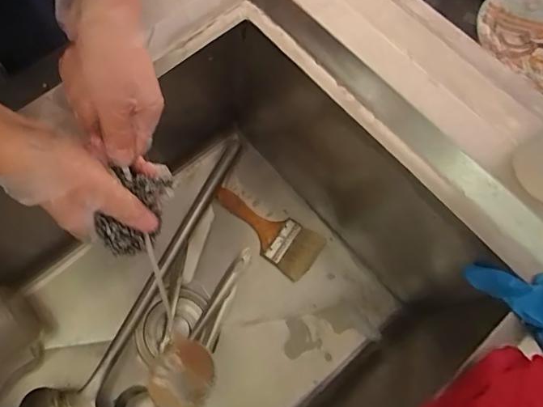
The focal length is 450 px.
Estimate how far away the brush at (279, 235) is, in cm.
65.3
